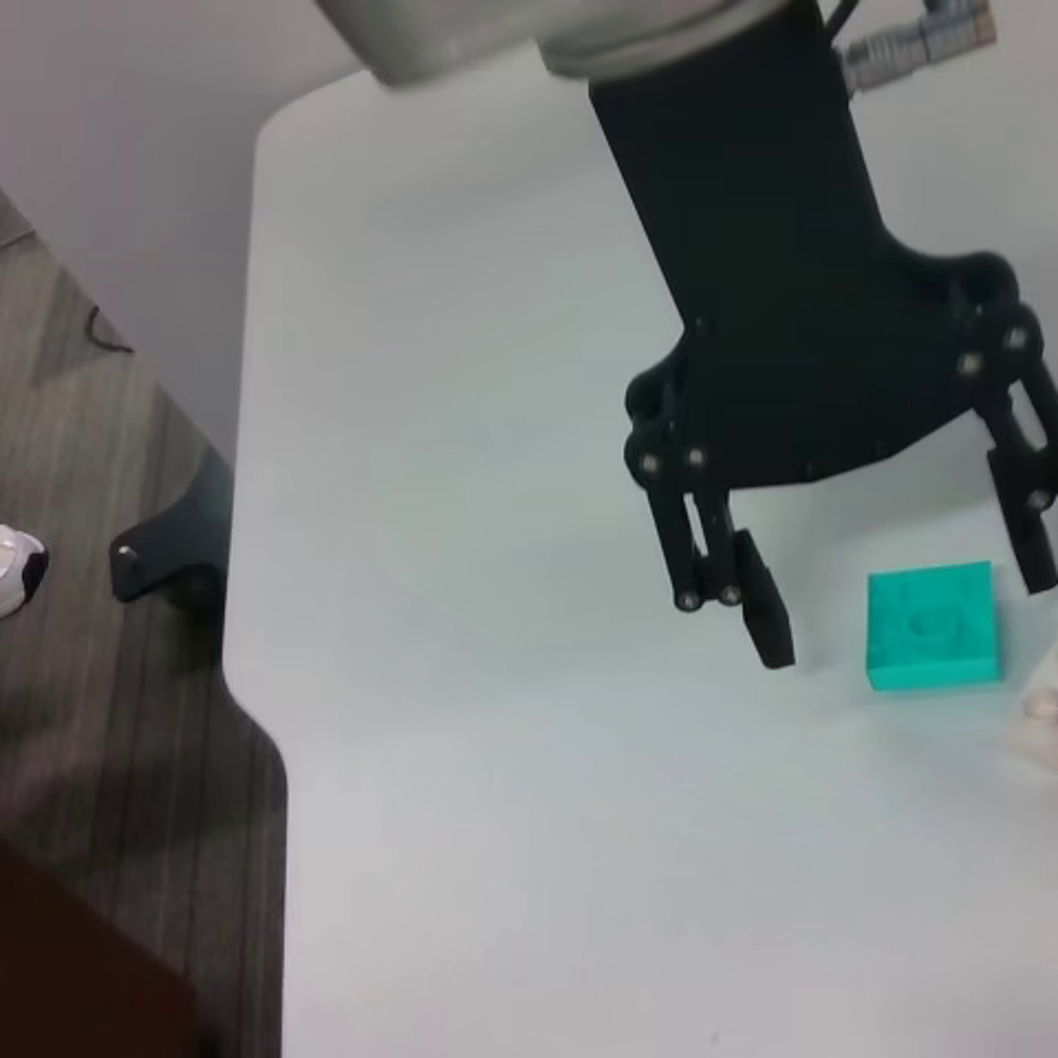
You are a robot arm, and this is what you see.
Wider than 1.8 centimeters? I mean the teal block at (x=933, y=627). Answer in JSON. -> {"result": true}
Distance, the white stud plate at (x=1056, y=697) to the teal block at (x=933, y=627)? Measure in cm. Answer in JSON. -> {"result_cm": 3.6}
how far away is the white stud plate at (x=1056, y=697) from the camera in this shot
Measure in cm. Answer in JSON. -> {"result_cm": 31.5}
